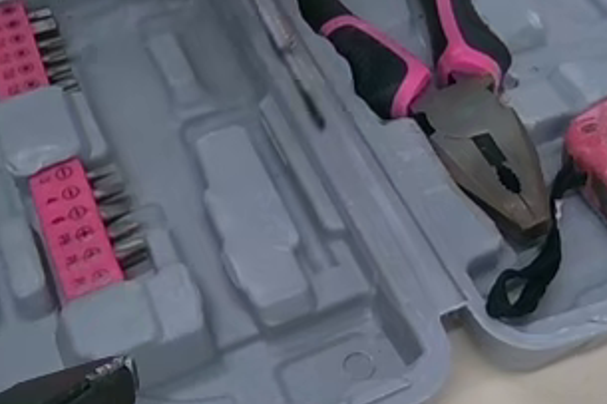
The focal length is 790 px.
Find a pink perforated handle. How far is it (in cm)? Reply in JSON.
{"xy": [80, 251], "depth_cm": 21.0}
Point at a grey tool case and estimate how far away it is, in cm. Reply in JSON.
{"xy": [319, 253], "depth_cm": 21.2}
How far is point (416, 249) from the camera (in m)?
0.207
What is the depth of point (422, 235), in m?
0.210
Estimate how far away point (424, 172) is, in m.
0.222
